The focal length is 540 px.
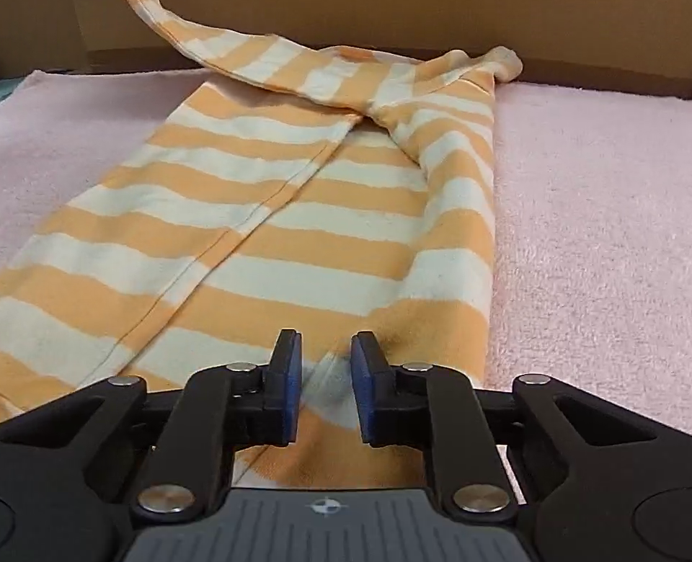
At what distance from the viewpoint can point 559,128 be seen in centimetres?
33.2

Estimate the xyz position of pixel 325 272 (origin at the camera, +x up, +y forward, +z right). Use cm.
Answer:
(0.3, 22.1, -0.8)

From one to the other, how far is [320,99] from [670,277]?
0.25 meters

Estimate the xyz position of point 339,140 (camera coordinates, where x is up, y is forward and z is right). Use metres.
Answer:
(0.083, 0.309, -0.004)

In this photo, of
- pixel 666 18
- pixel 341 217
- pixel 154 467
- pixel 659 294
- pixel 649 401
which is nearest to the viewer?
pixel 154 467

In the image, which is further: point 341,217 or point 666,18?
point 666,18

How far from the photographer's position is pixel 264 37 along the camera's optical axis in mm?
425

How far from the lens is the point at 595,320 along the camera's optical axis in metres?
0.19

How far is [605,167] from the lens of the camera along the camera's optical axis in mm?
285

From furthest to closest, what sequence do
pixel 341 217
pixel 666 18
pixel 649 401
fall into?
pixel 666 18, pixel 341 217, pixel 649 401

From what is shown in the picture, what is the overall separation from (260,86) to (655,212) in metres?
0.27

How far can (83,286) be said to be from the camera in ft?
0.68

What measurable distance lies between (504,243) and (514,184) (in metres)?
0.06

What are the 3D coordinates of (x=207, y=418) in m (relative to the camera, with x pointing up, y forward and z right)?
(-0.021, 0.078, -0.021)

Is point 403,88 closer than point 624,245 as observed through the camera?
No

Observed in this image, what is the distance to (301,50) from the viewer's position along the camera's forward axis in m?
0.42

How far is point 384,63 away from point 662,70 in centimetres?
25.3

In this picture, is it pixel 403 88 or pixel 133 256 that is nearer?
pixel 133 256

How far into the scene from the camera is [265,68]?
1.235 ft

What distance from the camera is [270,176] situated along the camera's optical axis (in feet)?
0.92

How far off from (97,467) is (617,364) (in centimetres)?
16.5

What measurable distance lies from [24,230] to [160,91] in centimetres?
21.6

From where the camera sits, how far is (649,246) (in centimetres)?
22.1
